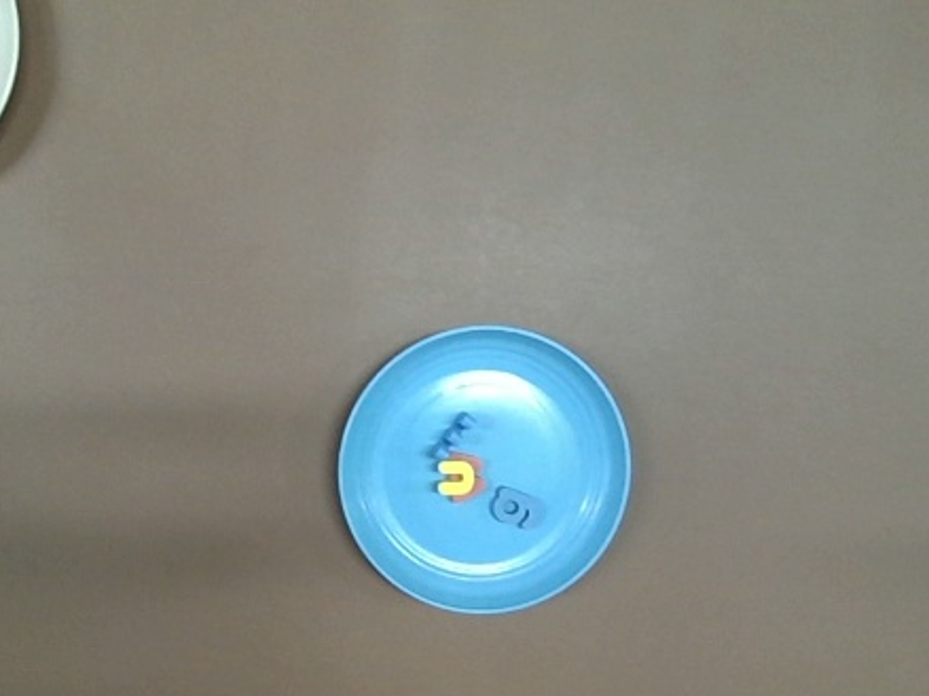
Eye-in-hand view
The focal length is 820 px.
Looking at the blue plate at x=485, y=441, how wide is it in centimetres? 19.7 centimeters
